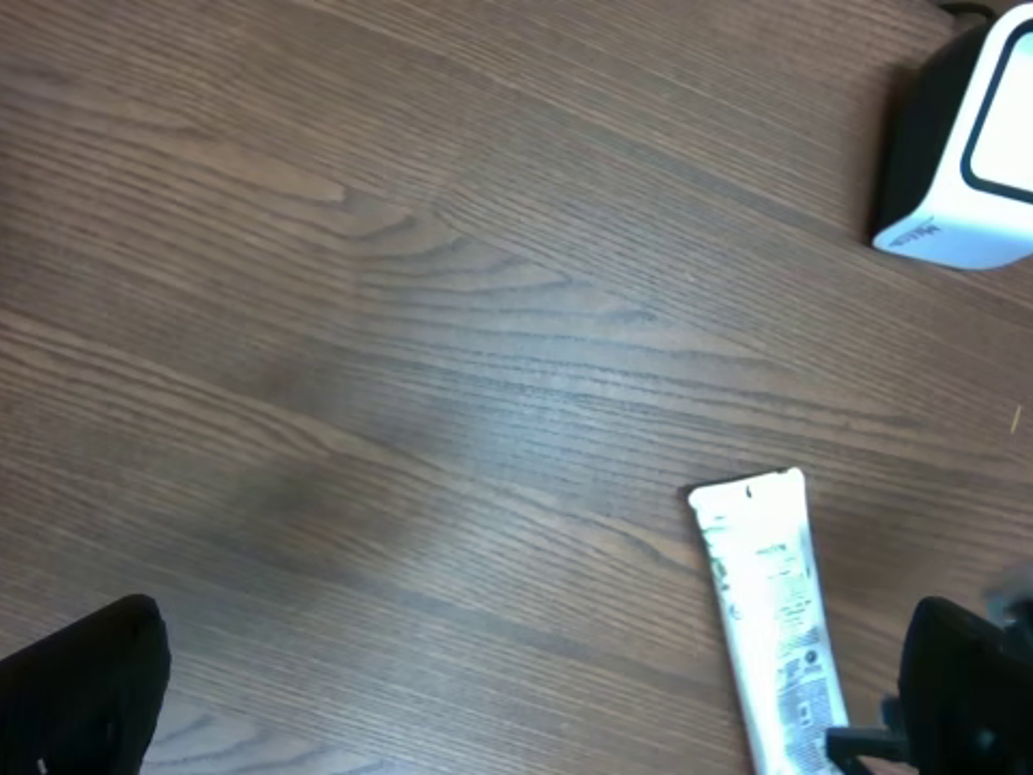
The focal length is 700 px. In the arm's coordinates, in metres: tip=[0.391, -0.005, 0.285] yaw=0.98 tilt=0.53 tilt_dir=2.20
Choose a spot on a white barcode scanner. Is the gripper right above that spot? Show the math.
White barcode scanner: at (1001, 128)
Spot straight below the gripper: (415, 470)
Gap right in the picture ~ 0.296 m
Gap up in the picture ~ 0.183 m
Picture right, in the arm's axes = (cos(yaw), sin(yaw)) = (cos(0.98), sin(0.98)) = (0.557, 0.830)
Picture up, in the arm's axes = (-sin(yaw), cos(yaw)) = (-0.830, 0.557)
Move = gap right * picture right + gap up * picture up = 0.296 * (0.557, 0.830) + 0.183 * (-0.830, 0.557) = (0.013, 0.348) m
Target = tip + move = (0.391, -0.005) + (0.013, 0.348) = (0.404, 0.343) m
Length of the move = sqrt(0.013**2 + 0.348**2) = 0.348 m
Lined up (within 0.02 m)? 0.348 >= 0.02, so no
